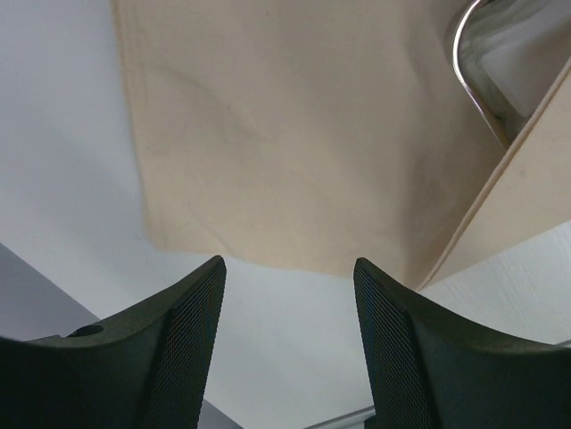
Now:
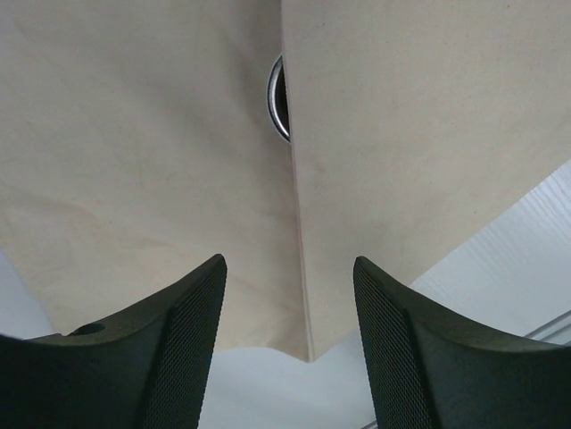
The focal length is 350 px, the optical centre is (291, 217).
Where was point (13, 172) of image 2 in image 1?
[160, 39]
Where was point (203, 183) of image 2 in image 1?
[320, 83]
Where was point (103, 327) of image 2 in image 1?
on the gripper
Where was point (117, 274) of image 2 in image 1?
[213, 163]
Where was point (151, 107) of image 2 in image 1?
out of view
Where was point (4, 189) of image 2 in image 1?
[147, 54]
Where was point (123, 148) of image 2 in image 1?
[260, 32]
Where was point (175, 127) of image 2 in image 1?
[312, 19]
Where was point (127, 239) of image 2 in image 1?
[234, 128]
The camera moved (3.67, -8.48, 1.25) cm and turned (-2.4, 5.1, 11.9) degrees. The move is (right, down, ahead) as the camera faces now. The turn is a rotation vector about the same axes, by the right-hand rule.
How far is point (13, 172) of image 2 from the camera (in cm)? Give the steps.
Same point in image 1: (160, 39)
Lens distortion: small
Without the rotation = (160, 39) rotated by (2.4, -5.1, -11.9) degrees = (82, 48)
Disparity in y = 48 − 172 = -124 px
Pixels from centre = 48 − 217 = -169 px
Depth = (focal length × move down − pixels from centre × move ahead) / disparity = (350 × (-8.48) − (-169) × 1.25) / (-124) = (-2968 − (-211.25)) / (-124) = -2756.75 / (-124) = 22.2 cm
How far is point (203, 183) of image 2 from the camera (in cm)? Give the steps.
Same point in image 1: (320, 83)
Lens distortion: small
Without the rotation = (320, 83) rotated by (2.4, -5.1, -11.9) degrees = (259, 66)
Disparity in y = 66 − 183 = -117 px
Pixels from centre = 66 − 217 = -151 px
Depth = (focal length × move down − pixels from centre × move ahead) / disparity = (350 × (-8.48) − (-151) × 1.25) / (-117) = (-2968 − (-188.75)) / (-117) = -2779.25 / (-117) = 23.8 cm
